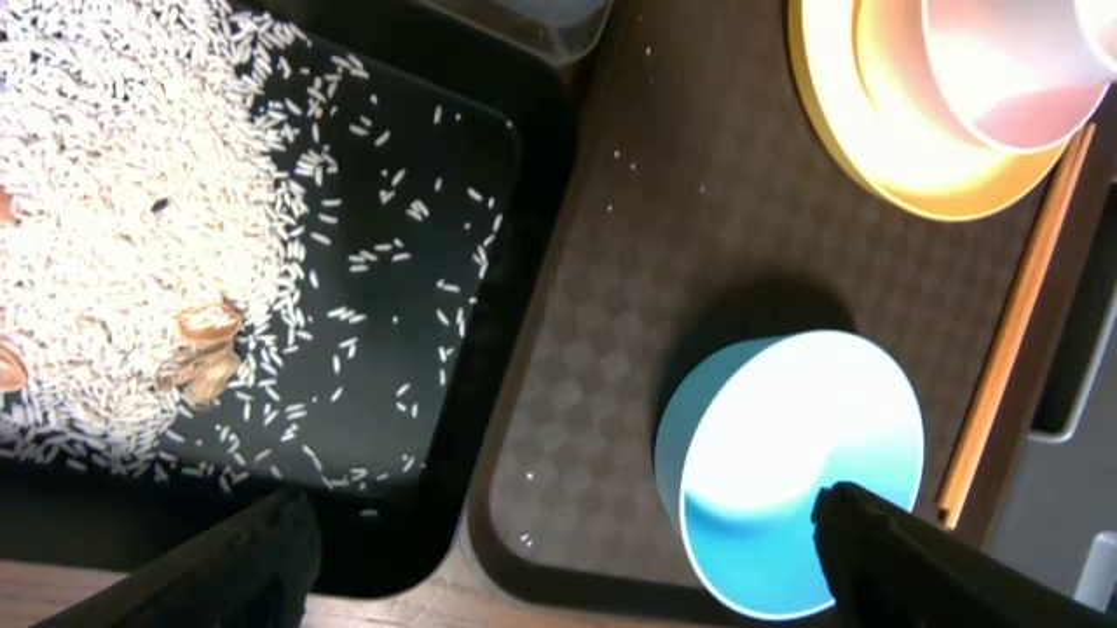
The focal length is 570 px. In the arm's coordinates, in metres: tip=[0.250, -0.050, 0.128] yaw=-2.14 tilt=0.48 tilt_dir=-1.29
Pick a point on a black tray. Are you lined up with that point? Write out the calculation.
Black tray: pixel (98, 522)
Where the gripper would land: (446, 366)
Gap right in the image ≈ -0.115 m
Gap up in the image ≈ -0.045 m
Image right, in the arm's axes = (cos(yaw), sin(yaw)) = (cos(-2.14), sin(-2.14)) = (-0.539, -0.842)
Image up, in the arm's axes = (-sin(yaw), cos(yaw)) = (0.842, -0.539)
Move = gap right × image right + gap up × image up = -0.115 × (-0.539, -0.842) + (-0.045) × (0.842, -0.539) = (0.024, 0.121) m
Target = tip + move = (0.250, -0.050) + (0.024, 0.121) = (0.274, 0.071) m
Length of the move = √(0.024² + 0.121²) = 0.123 m
Lined up (within 0.02 m)? 0.123 ≥ 0.02, so no
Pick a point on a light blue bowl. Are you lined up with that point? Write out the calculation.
Light blue bowl: pixel (793, 419)
Where the gripper would land: (446, 366)
Gap right in the image ≈ 0.163 m
Gap up in the image ≈ -0.032 m
Image right, in the arm's axes = (cos(yaw), sin(yaw)) = (cos(-2.14), sin(-2.14)) = (-0.539, -0.842)
Image up, in the arm's axes = (-sin(yaw), cos(yaw)) = (0.842, -0.539)
Move = gap right × image right + gap up × image up = 0.163 × (-0.539, -0.842) + (-0.032) × (0.842, -0.539) = (-0.115, -0.120) m
Target = tip + move = (0.250, -0.050) + (-0.115, -0.120) = (0.135, -0.170) m
Length of the move = √((-0.115)² + (-0.120)²) = 0.166 m
Lined up (within 0.02 m)? 0.166 ≥ 0.02, so no
